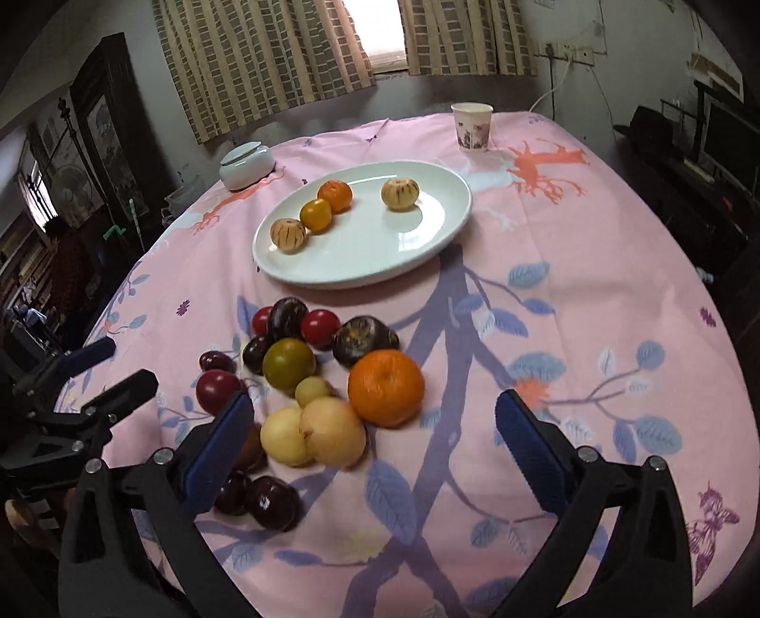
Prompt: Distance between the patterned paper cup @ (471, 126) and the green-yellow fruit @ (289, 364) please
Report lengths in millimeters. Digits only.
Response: 448

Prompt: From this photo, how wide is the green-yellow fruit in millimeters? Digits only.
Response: 39

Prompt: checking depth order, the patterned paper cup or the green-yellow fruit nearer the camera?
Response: green-yellow fruit

